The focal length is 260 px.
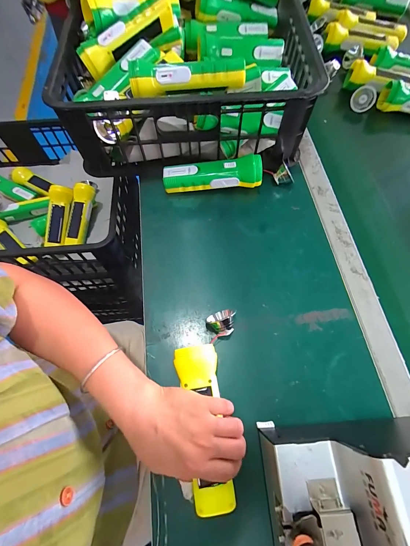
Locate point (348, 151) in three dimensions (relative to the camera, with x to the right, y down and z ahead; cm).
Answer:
(36.0, -30.5, 64.1)

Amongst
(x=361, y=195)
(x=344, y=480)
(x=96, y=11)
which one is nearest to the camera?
(x=344, y=480)

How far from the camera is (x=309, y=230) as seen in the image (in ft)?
1.357

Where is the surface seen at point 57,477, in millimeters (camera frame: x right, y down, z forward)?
(-121, 168, 209)

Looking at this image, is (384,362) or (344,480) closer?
(344,480)

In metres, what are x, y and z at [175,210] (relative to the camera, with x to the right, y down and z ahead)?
(-0.051, -0.109, 0.446)

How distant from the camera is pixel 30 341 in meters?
0.278

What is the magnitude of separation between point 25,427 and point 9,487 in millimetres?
36

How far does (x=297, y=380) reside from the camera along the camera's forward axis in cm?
32.6

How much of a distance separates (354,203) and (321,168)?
1.164 ft

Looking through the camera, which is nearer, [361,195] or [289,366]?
[289,366]

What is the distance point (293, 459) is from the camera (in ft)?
0.746

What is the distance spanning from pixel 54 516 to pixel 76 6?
2.337ft

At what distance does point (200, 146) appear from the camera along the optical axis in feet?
1.419

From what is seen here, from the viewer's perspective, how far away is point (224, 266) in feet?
1.309

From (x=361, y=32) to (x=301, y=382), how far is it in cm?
82.0

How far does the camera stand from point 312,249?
0.401m

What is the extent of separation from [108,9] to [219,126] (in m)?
0.269

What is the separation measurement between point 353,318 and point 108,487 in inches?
14.83

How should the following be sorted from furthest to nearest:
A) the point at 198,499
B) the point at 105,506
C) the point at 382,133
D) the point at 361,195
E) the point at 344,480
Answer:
the point at 361,195
the point at 382,133
the point at 105,506
the point at 198,499
the point at 344,480

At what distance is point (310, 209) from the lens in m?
0.439

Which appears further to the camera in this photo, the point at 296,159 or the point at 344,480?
the point at 296,159

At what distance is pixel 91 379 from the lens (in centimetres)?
25.4
